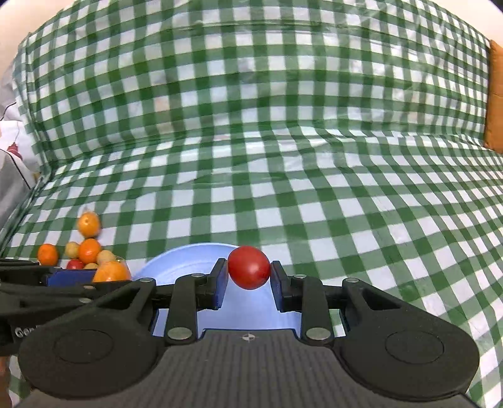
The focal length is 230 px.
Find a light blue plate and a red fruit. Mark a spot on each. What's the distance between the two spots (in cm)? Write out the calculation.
Light blue plate: pixel (245, 309), depth: about 22.9 cm
Red fruit: pixel (248, 266), depth: about 13.8 cm
Gap across the image: about 7.0 cm
Depth gap = 22.9 - 13.8 = 9.1 cm
Total distance = sqrt(gap across the image^2 + depth gap^2) = sqrt(7.0^2 + 9.1^2) = 11.5 cm
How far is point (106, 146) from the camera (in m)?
0.459
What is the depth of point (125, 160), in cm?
44.1
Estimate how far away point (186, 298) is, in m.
0.077
